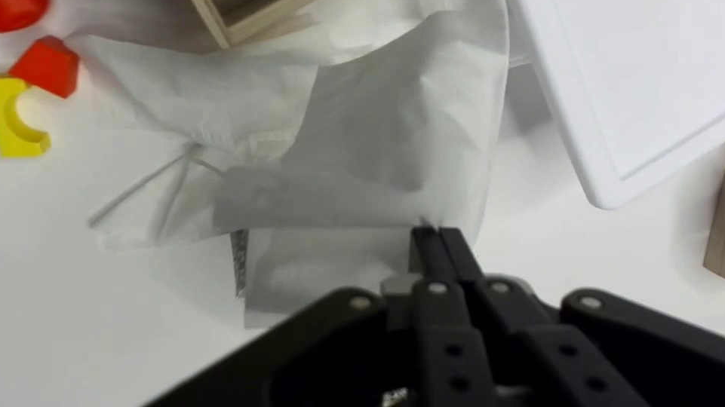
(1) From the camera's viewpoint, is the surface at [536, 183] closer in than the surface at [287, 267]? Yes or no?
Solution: no
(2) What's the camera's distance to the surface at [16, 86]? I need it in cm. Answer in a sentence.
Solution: The surface at [16, 86] sits 39.3 cm from the camera.
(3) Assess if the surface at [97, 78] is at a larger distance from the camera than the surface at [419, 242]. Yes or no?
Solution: yes
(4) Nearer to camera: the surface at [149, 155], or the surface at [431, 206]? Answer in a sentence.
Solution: Of the surface at [149, 155] and the surface at [431, 206], nearest the camera position is the surface at [431, 206].
